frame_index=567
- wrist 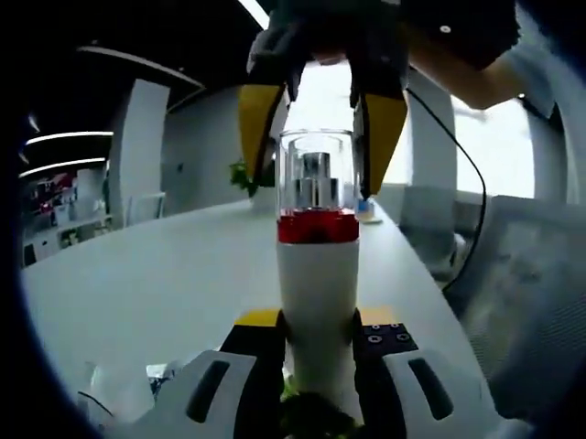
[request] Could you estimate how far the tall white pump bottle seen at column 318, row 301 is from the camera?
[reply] 3.4 inches
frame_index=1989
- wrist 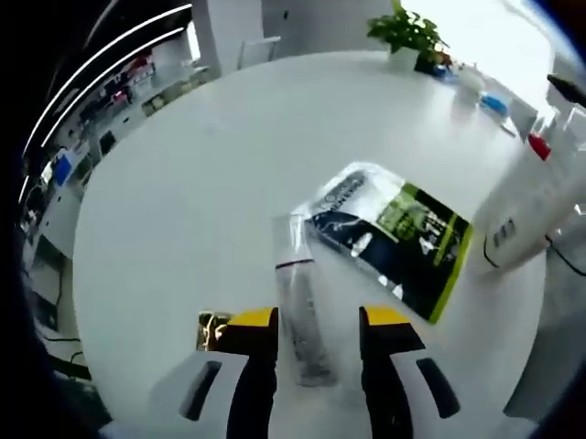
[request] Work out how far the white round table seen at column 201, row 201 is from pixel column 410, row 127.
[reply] 13.2 inches
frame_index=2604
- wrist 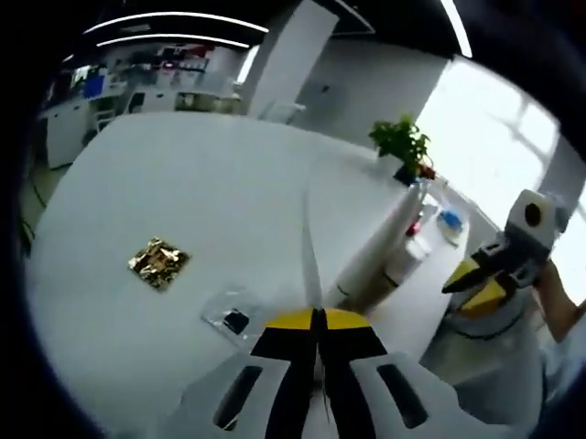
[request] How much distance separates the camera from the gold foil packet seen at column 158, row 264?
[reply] 6.8 inches
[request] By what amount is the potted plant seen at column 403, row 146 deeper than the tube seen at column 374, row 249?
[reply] 26.9 inches
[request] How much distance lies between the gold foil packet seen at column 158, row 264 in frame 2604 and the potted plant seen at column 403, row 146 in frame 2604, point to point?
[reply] 41.6 inches
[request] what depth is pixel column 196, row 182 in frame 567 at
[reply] 94.2 inches
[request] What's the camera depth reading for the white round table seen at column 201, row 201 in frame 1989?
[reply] 7.9 inches
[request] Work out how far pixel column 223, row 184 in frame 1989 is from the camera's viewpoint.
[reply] 8.3 inches
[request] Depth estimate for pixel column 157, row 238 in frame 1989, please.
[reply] 6.9 inches
